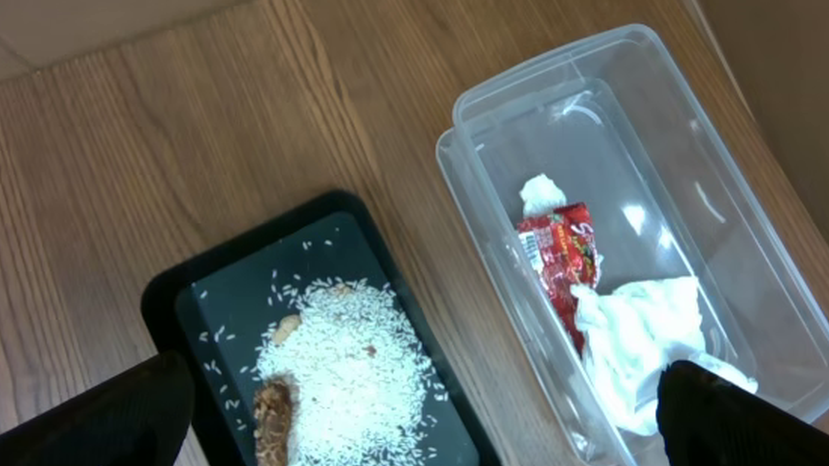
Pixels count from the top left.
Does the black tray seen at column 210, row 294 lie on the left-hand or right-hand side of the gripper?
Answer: I'm going with left.
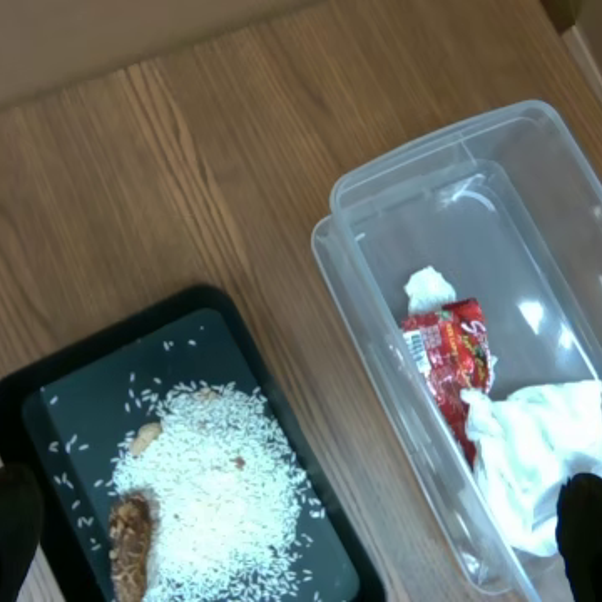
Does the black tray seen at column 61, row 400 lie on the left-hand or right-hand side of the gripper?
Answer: I'm going with left.
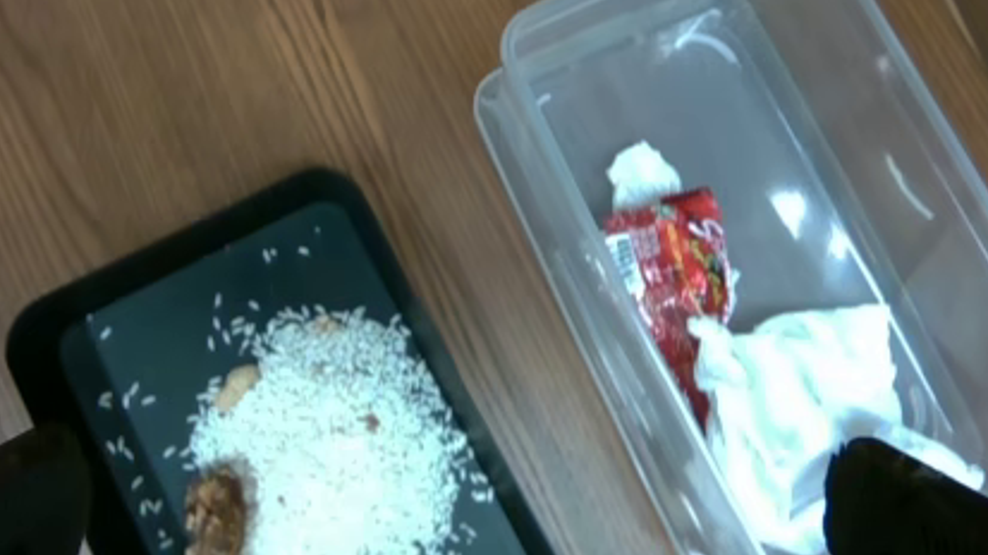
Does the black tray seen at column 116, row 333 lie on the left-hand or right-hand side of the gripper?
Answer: I'm going with left.
